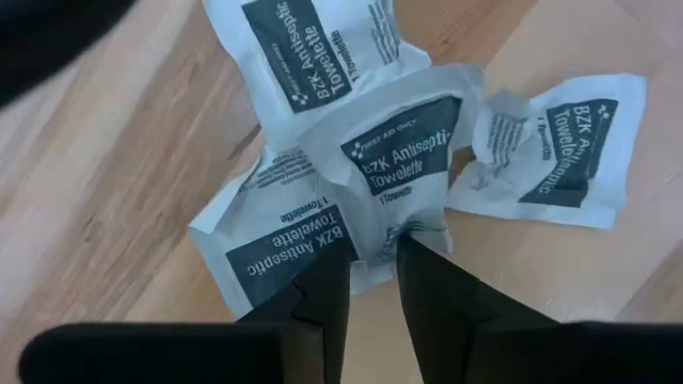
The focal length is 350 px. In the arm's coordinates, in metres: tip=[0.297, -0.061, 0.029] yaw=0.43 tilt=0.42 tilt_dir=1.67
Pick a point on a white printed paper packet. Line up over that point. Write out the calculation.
White printed paper packet: at (269, 222)
Going straight down, the gripper lands at: (375, 255)
Gap right in the picture ≈ -0.033 m
Gap up in the picture ≈ 0.011 m
Picture right, in the arm's axes = (cos(yaw), sin(yaw)) = (cos(0.43), sin(0.43)) = (0.909, 0.417)
Picture up, in the arm's axes = (-sin(yaw), cos(yaw)) = (-0.417, 0.909)
Move = gap right * picture right + gap up * picture up = -0.033 * (0.909, 0.417) + 0.011 * (-0.417, 0.909) = (-0.035, -0.004) m
Target = tip + move = (0.297, -0.061) + (-0.035, -0.004) = (0.262, -0.065) m
Length of the move = sqrt((-0.035)^2 + (-0.004)^2) = 0.035 m
Lined up already (within 0.02 m)? 0.035 >= 0.02, so no
